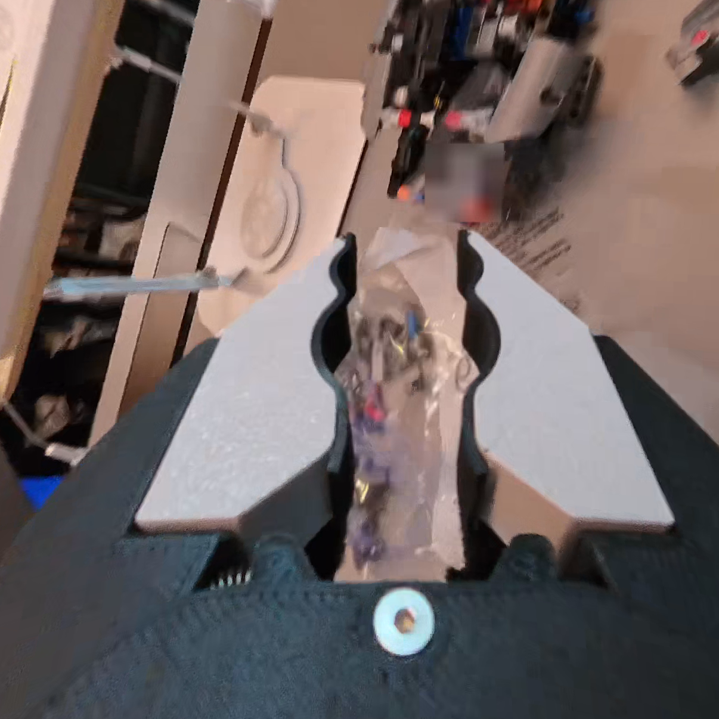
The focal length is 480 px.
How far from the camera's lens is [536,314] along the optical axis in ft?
0.313

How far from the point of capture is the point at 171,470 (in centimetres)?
7.5

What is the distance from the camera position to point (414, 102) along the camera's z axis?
20.4 cm

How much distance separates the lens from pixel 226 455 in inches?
3.00

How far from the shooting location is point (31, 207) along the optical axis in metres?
0.249

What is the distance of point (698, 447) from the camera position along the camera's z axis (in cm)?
6.9

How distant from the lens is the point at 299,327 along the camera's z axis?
0.097 metres

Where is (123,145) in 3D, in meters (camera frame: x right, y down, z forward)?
(-0.559, -0.528, 1.158)

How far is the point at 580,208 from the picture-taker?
0.672ft

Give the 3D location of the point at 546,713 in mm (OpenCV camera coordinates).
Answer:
(17, 31, 47)

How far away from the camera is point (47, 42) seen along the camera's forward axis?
208mm

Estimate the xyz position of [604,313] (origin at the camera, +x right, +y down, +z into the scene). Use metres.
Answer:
(0.109, -0.022, 0.200)

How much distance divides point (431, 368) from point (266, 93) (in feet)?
0.960
